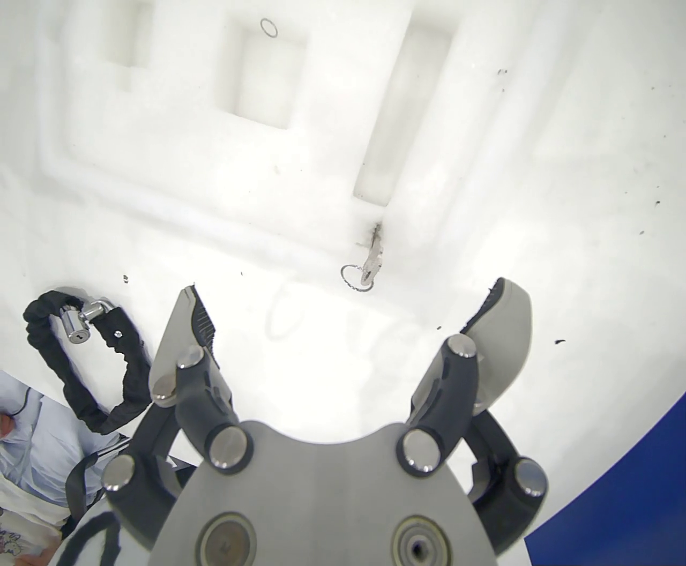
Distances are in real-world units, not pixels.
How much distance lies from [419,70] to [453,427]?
6.55 inches

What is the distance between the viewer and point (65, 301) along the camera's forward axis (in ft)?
0.85

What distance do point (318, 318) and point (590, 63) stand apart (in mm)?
257

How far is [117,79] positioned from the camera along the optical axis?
157mm

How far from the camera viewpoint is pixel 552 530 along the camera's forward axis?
0.29m

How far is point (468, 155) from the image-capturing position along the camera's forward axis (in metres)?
0.15

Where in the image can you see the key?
[372, 260]

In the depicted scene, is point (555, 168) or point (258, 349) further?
point (258, 349)

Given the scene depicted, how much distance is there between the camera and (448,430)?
0.07 m

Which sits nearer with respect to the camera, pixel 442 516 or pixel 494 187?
pixel 442 516

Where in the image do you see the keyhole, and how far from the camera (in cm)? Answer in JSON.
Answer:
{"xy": [80, 337], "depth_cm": 24.2}

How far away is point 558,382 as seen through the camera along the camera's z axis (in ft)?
0.69

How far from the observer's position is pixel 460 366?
76 millimetres

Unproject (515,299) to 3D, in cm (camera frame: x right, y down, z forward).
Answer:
(6.3, 1.0, 8.7)

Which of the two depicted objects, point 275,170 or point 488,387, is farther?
point 275,170

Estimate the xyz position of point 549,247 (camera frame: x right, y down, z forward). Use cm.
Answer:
(15.3, -1.7, 17.5)

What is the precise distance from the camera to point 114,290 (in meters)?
0.27

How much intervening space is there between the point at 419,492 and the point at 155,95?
0.23 m

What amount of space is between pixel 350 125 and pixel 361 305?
0.446ft
